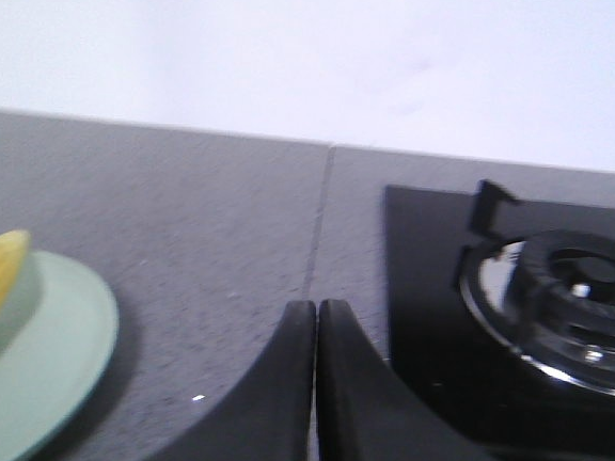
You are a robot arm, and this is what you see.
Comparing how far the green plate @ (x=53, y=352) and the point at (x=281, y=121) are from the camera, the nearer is the green plate @ (x=53, y=352).
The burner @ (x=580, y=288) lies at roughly 364 mm from the camera.
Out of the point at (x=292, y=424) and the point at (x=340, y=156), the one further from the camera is the point at (x=340, y=156).
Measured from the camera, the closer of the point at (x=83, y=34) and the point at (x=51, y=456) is the point at (x=51, y=456).
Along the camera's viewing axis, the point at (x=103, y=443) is 295 mm out.
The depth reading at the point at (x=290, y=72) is 600 mm.
